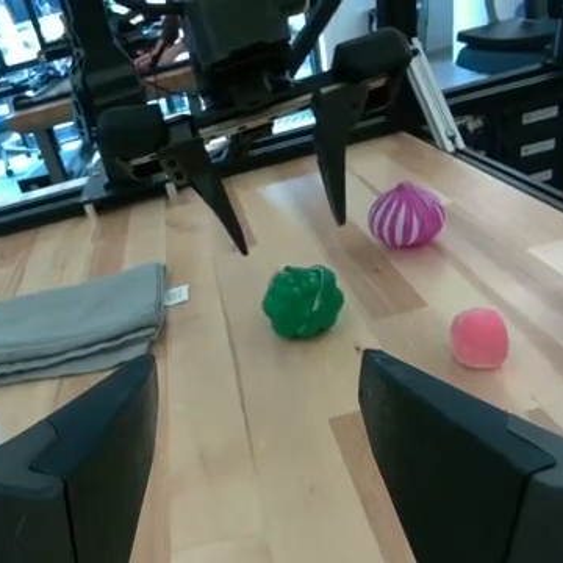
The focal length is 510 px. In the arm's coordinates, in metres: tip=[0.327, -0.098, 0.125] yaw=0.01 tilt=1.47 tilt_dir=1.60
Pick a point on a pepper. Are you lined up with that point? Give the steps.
Pepper: at (305, 301)
Spot straight below the gripper: below the picture
Error right in the picture ≈ 0.032 m
Error up in the picture ≈ 0.194 m
Picture right, in the arm's axes = (cos(yaw), sin(yaw)) = (cos(0.01), sin(0.01)) = (1.000, 0.010)
Picture up, in the arm's axes = (-sin(yaw), cos(yaw)) = (-0.010, 1.000)
Move = error right × picture right + error up × picture up = 0.032 × (1.000, 0.010) + 0.194 × (-0.010, 1.000) = (0.030, 0.194) m
New position = tip + move = (0.327, -0.098) + (0.030, 0.194) = (0.357, 0.096) m
Distance to move = √(0.030² + 0.194²) = 0.196 m
Lined up (within 0.02 m)? 0.196 ≥ 0.02, so no
